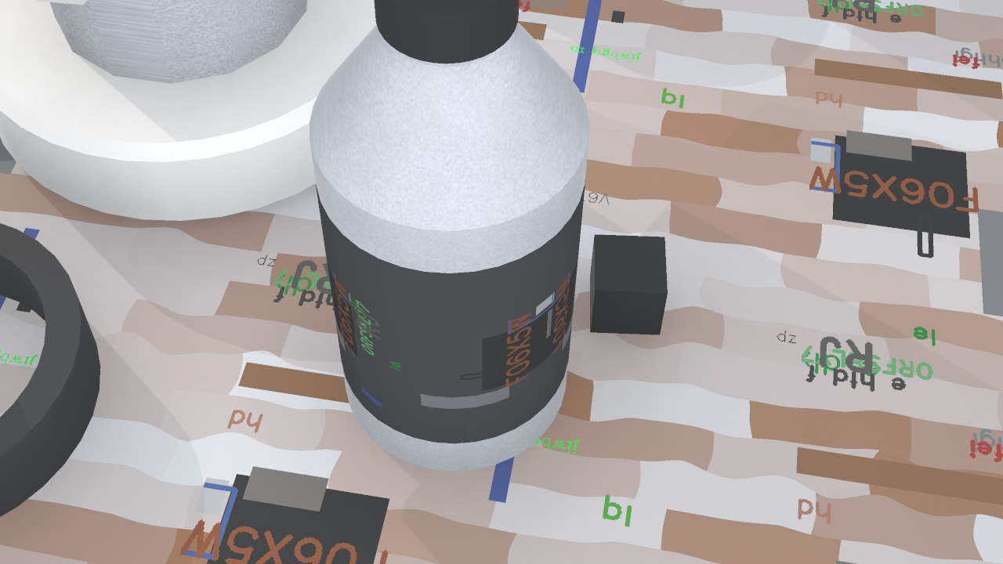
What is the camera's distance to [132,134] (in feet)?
1.306

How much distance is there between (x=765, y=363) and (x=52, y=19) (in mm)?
247

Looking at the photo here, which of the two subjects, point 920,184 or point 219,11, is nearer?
point 219,11

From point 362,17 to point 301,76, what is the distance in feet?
0.105

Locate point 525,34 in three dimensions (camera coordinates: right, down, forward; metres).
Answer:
(0.005, -0.054, 0.292)

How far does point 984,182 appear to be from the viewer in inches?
17.24

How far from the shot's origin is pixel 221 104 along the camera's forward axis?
406mm

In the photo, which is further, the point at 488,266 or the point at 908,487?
the point at 908,487

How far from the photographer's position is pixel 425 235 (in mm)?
290

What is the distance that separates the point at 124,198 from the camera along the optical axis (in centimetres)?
41.2

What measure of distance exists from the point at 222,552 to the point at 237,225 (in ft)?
0.370

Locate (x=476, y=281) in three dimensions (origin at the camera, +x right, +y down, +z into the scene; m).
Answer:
(-0.006, 0.000, 0.303)

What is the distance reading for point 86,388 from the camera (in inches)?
14.70

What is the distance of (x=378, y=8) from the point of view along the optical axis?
27.2cm

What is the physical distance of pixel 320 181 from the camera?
0.993 feet

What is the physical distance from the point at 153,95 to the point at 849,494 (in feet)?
0.771

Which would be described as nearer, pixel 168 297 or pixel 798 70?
pixel 168 297
